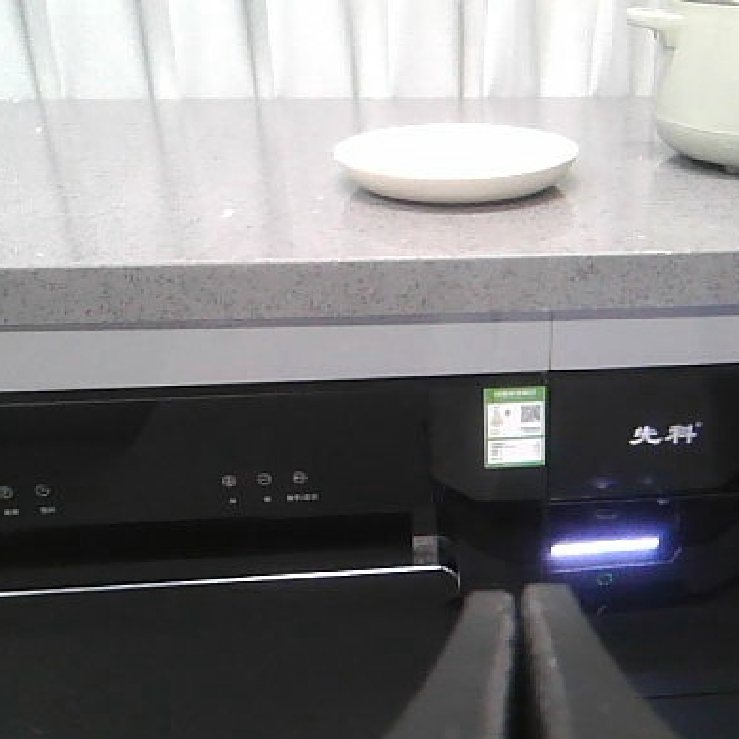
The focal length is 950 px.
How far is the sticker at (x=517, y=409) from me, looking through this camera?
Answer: Roughly 0.669 metres from the viewpoint.
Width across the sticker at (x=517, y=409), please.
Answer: My estimate is 0.042 metres.
